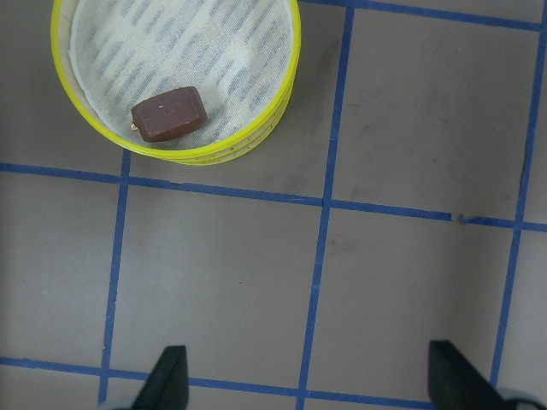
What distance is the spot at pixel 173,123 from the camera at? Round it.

The spot at pixel 173,123 has a depth from the camera of 15 in.

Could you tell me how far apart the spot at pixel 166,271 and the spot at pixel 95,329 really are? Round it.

The distance separating the spot at pixel 166,271 and the spot at pixel 95,329 is roughly 4 in.

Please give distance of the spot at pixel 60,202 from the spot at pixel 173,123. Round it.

The vector from the spot at pixel 60,202 to the spot at pixel 173,123 has a length of 8 in.

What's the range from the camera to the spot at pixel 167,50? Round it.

The spot at pixel 167,50 appears at a camera distance of 16 in.

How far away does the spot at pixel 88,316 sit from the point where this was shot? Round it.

The depth of the spot at pixel 88,316 is 19 in.

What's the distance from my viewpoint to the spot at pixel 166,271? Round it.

Measured from the camera, the spot at pixel 166,271 is 19 in away.

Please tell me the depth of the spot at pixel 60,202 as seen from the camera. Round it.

The spot at pixel 60,202 appears at a camera distance of 19 in.

